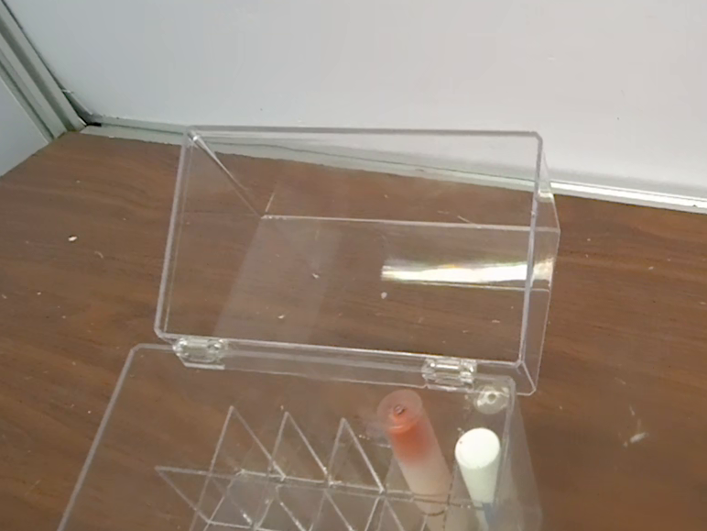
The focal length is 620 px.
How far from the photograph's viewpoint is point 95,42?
742mm

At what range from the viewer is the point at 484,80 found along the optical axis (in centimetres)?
50.3

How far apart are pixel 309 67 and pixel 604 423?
406mm

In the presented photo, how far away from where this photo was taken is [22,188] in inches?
29.34

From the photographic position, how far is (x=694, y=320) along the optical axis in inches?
14.13

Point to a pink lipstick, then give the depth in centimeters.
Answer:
(416, 464), 27.6 centimeters

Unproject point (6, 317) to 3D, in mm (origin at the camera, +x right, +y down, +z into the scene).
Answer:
(-252, 42, 584)

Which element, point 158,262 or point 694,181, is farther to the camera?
point 158,262

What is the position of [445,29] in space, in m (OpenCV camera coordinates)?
(0.075, -0.171, 0.496)

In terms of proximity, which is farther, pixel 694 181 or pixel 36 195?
pixel 36 195

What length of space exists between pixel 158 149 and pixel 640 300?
535 millimetres

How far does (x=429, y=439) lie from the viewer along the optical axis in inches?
10.72

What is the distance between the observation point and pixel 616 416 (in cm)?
32.9

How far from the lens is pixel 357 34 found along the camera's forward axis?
21.53 inches

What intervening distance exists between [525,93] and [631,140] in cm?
9.2

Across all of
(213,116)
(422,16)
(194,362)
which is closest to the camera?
(194,362)

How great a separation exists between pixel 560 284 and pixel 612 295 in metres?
0.039

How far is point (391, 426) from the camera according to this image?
0.873 ft
